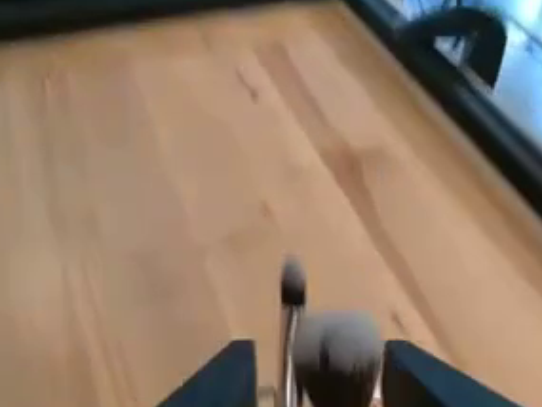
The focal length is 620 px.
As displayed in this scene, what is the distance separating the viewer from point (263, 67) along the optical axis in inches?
17.48

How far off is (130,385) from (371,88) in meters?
0.266

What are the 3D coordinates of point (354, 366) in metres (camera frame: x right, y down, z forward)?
(0.018, 0.034, 0.128)

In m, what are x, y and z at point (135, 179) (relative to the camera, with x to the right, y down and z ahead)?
(-0.077, -0.013, 0.354)

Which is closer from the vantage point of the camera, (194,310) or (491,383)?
(491,383)

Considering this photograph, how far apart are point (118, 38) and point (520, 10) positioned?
2.322 metres

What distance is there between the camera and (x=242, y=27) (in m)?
0.486

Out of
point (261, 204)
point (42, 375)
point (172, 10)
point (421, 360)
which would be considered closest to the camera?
point (421, 360)

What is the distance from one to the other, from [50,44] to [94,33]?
33mm

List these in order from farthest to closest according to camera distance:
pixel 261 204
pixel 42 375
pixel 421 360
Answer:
pixel 261 204
pixel 42 375
pixel 421 360

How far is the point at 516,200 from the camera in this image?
1.154 ft

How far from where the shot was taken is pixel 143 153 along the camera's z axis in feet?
1.217

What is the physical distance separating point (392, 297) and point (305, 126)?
0.141 meters

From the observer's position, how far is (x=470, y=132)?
1.281 ft

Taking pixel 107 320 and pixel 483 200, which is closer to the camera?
pixel 107 320

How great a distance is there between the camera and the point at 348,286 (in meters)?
0.302

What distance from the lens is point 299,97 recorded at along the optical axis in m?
0.420

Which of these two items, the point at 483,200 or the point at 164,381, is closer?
the point at 164,381

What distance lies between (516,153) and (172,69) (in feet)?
0.770

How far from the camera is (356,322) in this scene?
0.135 m

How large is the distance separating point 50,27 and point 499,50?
1.069 ft

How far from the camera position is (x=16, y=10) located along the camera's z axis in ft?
1.506

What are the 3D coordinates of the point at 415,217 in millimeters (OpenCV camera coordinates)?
(79, 8, 339)
